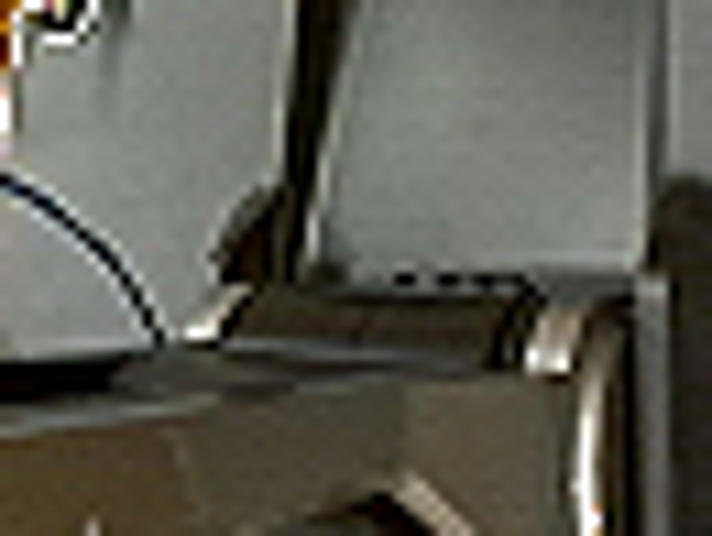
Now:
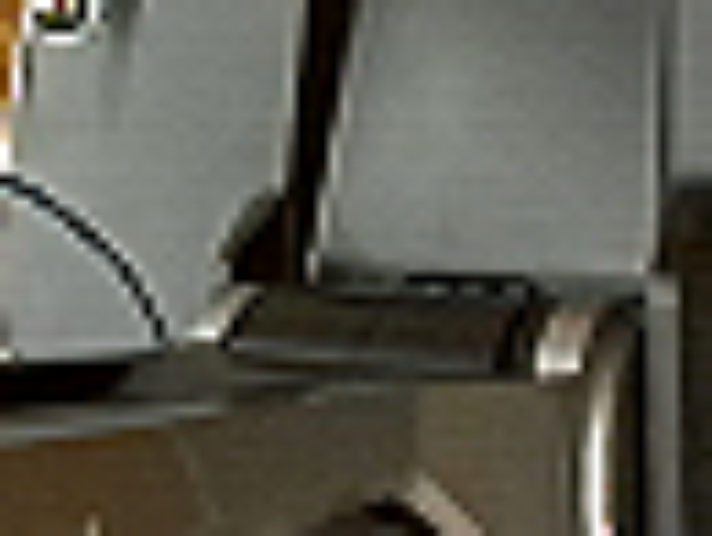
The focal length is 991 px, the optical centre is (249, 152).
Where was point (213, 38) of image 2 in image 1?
[205, 37]
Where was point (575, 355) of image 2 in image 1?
[564, 353]
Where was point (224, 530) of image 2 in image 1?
[215, 523]
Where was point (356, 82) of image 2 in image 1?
[347, 81]
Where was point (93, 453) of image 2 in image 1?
[81, 461]
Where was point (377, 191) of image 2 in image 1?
[370, 190]
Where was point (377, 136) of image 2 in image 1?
[370, 135]
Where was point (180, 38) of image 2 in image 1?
[172, 37]
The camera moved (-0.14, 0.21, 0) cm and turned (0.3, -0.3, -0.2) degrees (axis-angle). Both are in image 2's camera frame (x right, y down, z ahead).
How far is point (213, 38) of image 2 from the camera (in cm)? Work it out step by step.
Same point in image 1: (205, 37)
Lens distortion: small
Without the rotation = (205, 37) rotated by (-0.3, 0.3, 0.2) degrees = (211, 42)
Parallax in y = 42 − 38 = 4 px, too small to triangulate
Depth by eye ≈ 58.6 cm
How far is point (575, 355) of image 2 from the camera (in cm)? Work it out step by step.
Same point in image 1: (564, 353)
Lens distortion: small
Without the rotation = (564, 353) rotated by (-0.3, 0.3, 0.2) degrees = (569, 360)
Parallax in x = 569 − 575 = -6 px, too small to triangulate
Depth by eye ≈ 34.7 cm
